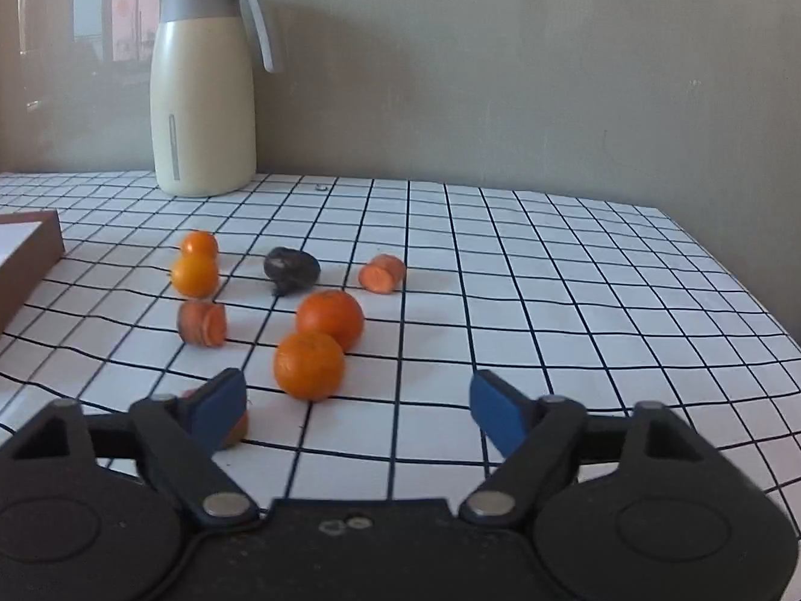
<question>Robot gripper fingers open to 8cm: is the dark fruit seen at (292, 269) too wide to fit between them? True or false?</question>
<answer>false</answer>
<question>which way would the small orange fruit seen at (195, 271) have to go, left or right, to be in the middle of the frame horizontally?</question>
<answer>right</answer>
